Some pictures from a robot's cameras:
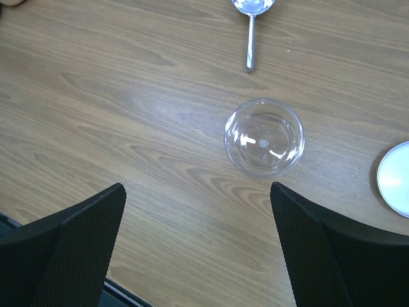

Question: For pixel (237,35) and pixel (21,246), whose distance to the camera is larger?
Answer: pixel (237,35)

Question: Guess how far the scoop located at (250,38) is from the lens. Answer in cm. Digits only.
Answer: 30.9

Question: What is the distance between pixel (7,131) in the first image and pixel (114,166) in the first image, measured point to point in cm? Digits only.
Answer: 21.8

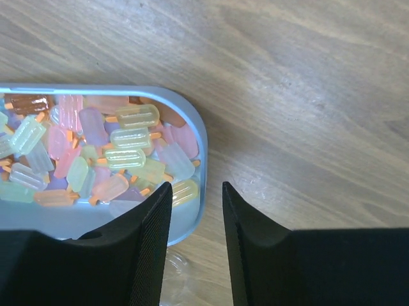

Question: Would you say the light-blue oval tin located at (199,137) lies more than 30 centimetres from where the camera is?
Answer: No.

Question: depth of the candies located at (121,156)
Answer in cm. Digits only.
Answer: 17.5

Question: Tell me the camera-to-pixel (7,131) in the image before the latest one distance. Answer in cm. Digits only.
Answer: 41.9

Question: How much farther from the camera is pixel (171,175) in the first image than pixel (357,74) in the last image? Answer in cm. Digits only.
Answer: 18.2

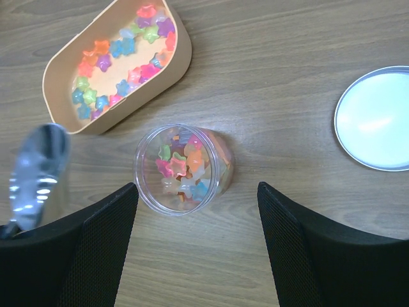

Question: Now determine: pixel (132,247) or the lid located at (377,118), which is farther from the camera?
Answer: pixel (132,247)

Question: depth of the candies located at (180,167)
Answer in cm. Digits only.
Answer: 24.3

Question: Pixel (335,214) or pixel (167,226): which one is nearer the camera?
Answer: pixel (335,214)

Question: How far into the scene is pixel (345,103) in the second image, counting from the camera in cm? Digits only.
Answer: 16.6

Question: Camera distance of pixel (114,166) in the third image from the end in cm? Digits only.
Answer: 36.3

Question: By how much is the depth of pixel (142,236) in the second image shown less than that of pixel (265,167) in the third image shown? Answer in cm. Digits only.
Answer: 16.7

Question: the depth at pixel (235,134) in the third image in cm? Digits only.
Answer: 26.2

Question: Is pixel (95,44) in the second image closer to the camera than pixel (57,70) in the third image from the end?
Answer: Yes.

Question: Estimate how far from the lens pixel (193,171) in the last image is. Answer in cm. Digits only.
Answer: 24.1

